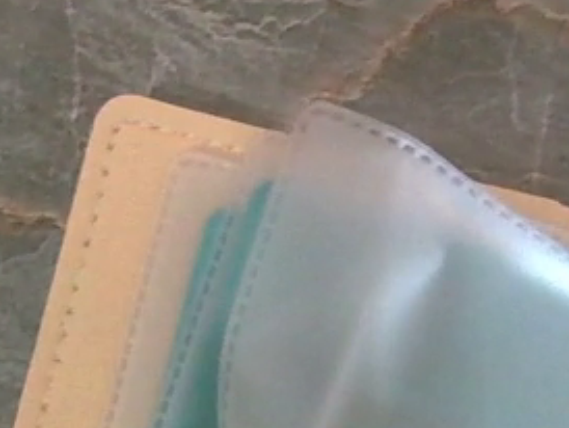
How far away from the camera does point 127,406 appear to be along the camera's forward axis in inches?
4.04

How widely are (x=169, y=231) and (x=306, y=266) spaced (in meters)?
0.019

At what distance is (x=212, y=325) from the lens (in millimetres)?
103

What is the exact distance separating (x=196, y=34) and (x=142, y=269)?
0.106ft

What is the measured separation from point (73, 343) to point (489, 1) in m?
0.070

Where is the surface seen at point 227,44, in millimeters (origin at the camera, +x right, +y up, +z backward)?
(-8, 22, -111)

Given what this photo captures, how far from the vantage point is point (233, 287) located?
4.06 inches

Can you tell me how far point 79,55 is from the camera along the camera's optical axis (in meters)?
0.112

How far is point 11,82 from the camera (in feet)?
0.368

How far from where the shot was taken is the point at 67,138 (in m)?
0.110

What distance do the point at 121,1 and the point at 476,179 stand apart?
2.10 inches

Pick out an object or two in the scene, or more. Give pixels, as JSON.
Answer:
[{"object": "clear sleeve", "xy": [426, 362]}]

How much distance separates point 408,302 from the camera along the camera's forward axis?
99 millimetres

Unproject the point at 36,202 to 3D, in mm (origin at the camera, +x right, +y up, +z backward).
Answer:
(-33, 1, -109)

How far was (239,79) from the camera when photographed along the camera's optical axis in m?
0.110
